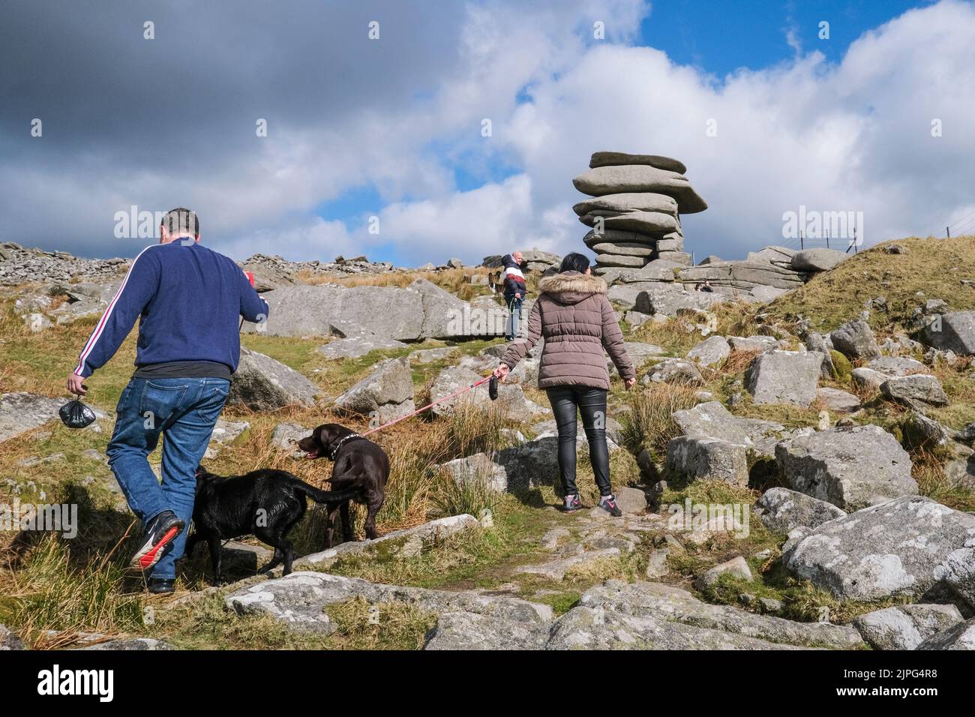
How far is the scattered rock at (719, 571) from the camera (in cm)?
426.6
